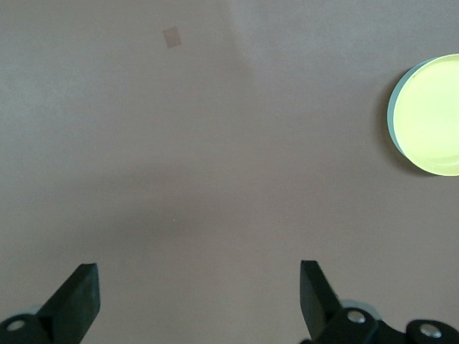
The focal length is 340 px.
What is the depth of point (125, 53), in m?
0.551
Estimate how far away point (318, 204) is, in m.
0.572
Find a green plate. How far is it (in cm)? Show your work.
Location: (393, 113)
Endpoints: (444, 56), (444, 175)
Size in pixels = 175 - 56 = 119 px
Real size ≈ 18.7 cm
Distance from the camera = focal length · real size / size in pixels = 340 · 18.7 / 119 = 53.4 cm
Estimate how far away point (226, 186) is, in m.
0.574
